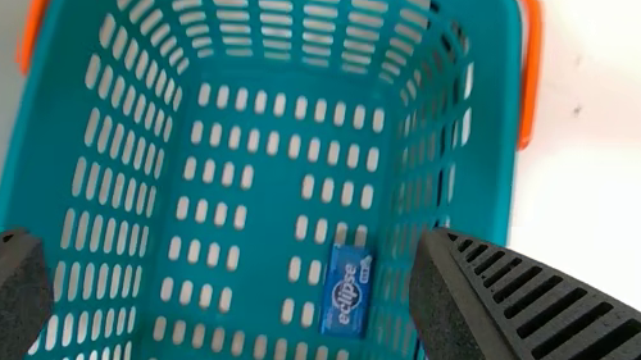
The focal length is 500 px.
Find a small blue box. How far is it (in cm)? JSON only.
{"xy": [346, 290], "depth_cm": 41.5}
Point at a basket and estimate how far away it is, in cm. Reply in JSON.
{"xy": [269, 81], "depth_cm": 46.0}
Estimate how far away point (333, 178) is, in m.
0.451
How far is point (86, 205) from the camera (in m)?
0.326
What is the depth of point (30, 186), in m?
0.266
